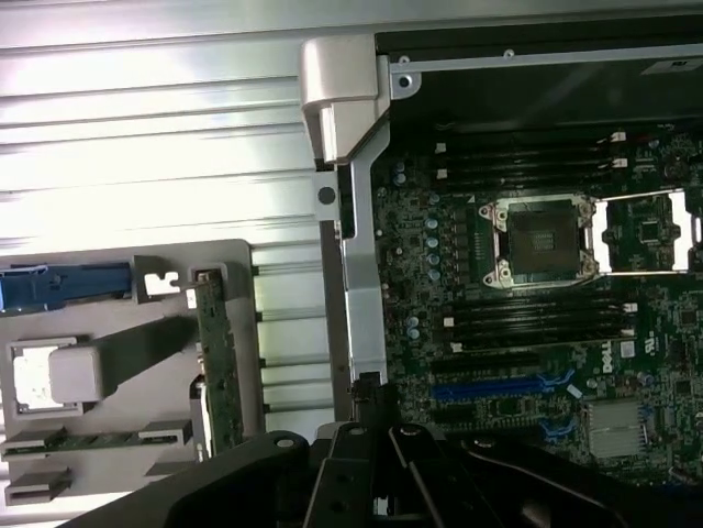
Guess how far the spot at pixel x=246, y=22 is from the lens. (in centimeters)
=> Looking through the camera, the spot at pixel x=246, y=22 is about 36.1 centimeters away.
Camera distance of the spot at pixel x=433, y=325? (in centimeters)
=> The distance from the camera to the spot at pixel x=433, y=325 is 35.3 centimeters.
Find which of the spot at pixel x=472, y=198 and the spot at pixel x=565, y=75 lies farther from the camera.
=> Of the two, the spot at pixel x=472, y=198 and the spot at pixel x=565, y=75, the farther is the spot at pixel x=472, y=198.
Does the spot at pixel x=482, y=146 fall at a range of less than 58 centimeters from the camera? Yes or no?
=> Yes.
I'd like the distance from the camera to the spot at pixel x=526, y=234. (in centimeters)
=> The camera is separated from the spot at pixel x=526, y=234 by 35.1 centimeters.
How far is the spot at pixel x=526, y=234 located from the spot at pixel x=482, y=146? (in centimeters)
=> A straight line from the spot at pixel x=526, y=234 to the spot at pixel x=482, y=146 would be 8.0 centimeters long.
For this image, determine the depth of the spot at pixel x=410, y=292. (in centimeters)
=> Judging by eye, the spot at pixel x=410, y=292 is 35.2 centimeters from the camera.
Report the point-to-point distance between the spot at pixel x=472, y=198 and the spot at pixel x=433, y=325. (in centimeters)
=> From the spot at pixel x=472, y=198 to the spot at pixel x=433, y=325 it is 10.8 centimeters.
